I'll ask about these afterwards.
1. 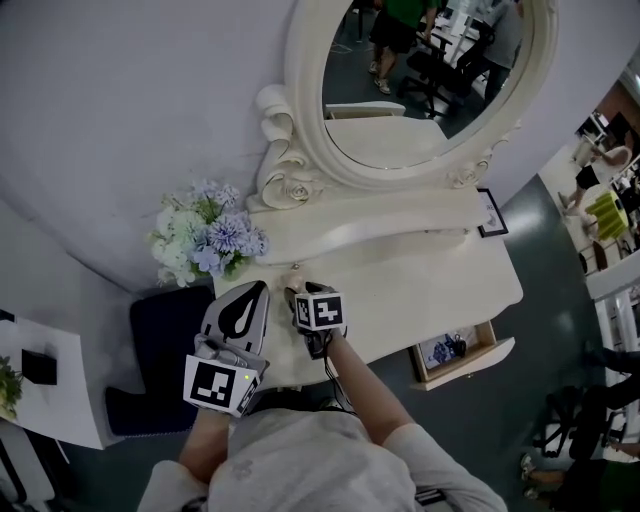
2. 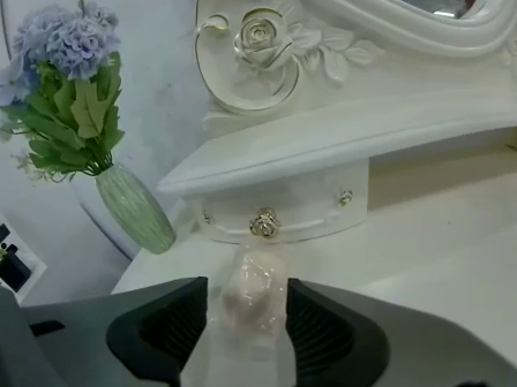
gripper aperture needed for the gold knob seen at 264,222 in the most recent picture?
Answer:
2.3 centimeters
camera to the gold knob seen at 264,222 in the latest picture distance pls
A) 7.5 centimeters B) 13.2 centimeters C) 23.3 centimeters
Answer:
B
